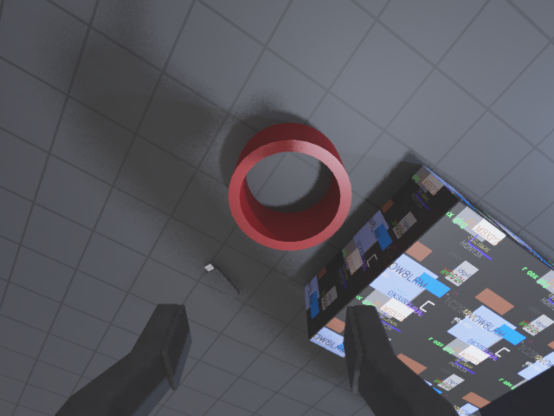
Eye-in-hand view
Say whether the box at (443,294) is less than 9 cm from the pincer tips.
no
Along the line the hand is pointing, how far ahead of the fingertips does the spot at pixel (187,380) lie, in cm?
~16.4 cm
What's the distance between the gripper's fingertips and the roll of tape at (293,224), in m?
~0.153 m
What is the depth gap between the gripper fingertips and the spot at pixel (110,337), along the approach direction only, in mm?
~164 mm
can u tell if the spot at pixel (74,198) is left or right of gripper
left
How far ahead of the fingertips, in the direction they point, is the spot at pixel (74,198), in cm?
~16.6 cm
